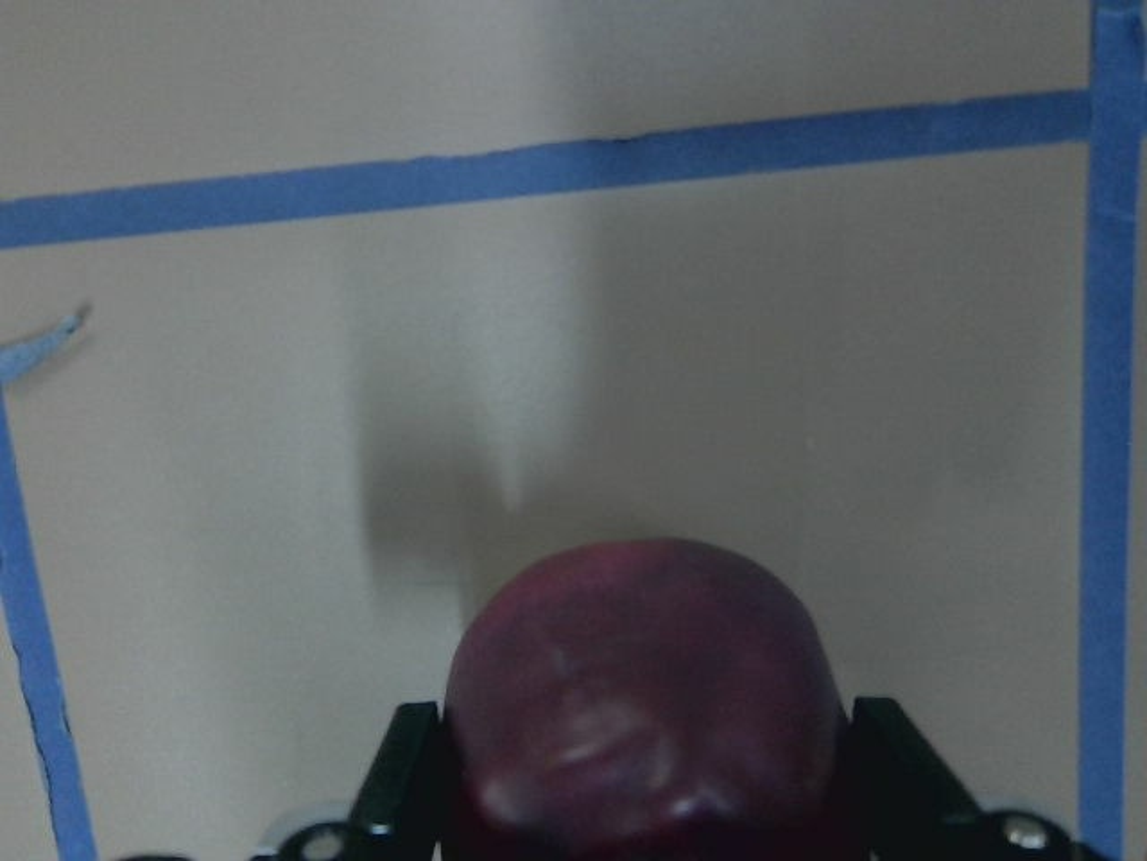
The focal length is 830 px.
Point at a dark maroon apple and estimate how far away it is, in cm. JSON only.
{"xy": [642, 704], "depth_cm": 13.1}
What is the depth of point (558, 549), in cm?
18.0
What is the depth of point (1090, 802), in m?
0.185
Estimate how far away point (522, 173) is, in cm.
16.6
